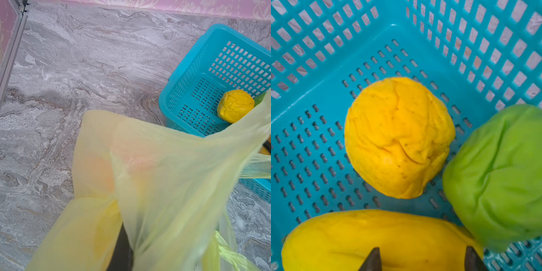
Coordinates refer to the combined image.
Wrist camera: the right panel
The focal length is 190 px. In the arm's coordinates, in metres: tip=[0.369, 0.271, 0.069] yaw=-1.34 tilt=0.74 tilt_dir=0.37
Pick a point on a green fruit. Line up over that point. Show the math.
Green fruit: pixel (518, 174)
Spot straight below the gripper: (418, 257)
Error right in the picture ≈ 0.048 m
Error up in the picture ≈ 0.037 m
Picture right, in the arm's axes = (cos(yaw), sin(yaw)) = (cos(-1.34), sin(-1.34)) = (0.229, -0.973)
Picture up, in the arm's axes = (-sin(yaw), cos(yaw)) = (0.973, 0.229)
Move = error right × picture right + error up × picture up = 0.048 × (0.229, -0.973) + 0.037 × (0.973, 0.229) = (0.047, -0.038) m
New position = tip + move = (0.369, 0.271) + (0.047, -0.038) = (0.416, 0.233) m
Distance to move = √(0.047² + (-0.038)²) = 0.060 m
Lined up before the move (within 0.02 m)? 0.060 ≥ 0.02, so no
